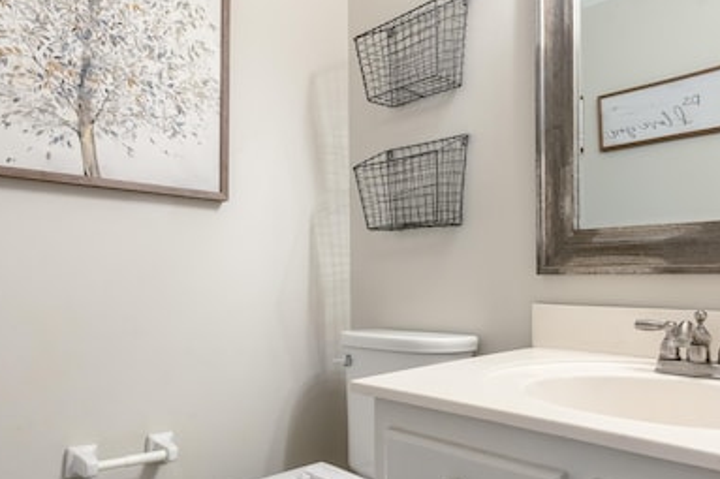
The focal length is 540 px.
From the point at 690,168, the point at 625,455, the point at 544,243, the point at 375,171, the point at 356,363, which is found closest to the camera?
the point at 625,455

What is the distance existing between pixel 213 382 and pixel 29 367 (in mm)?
409

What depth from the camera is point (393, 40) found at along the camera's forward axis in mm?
1682

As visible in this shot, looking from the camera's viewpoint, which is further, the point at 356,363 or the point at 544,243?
the point at 356,363

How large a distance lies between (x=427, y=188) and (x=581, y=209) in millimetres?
475

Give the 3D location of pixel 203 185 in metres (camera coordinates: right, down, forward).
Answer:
(-0.40, -0.14, 1.55)

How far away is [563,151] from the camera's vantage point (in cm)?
121

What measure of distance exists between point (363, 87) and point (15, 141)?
0.93 meters

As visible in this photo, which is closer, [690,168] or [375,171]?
[690,168]

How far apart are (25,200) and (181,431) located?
0.65 m

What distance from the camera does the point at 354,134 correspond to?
1.83 meters

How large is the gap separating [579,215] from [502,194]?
0.23 meters

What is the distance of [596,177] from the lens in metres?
1.16

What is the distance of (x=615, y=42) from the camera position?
1151 millimetres

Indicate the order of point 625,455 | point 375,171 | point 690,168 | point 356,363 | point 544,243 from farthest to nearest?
1. point 375,171
2. point 356,363
3. point 544,243
4. point 690,168
5. point 625,455

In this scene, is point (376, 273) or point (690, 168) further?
point (376, 273)

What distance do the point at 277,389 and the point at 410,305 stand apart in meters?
0.47

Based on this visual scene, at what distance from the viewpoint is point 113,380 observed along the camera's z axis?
1391 mm

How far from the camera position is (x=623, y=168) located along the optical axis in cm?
112

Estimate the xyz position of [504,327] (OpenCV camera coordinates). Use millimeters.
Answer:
(372, 226, 1323)

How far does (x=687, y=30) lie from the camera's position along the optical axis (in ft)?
3.37

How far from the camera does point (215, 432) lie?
1517 millimetres

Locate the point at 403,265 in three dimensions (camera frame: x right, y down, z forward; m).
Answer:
(0.14, 0.08, 1.63)
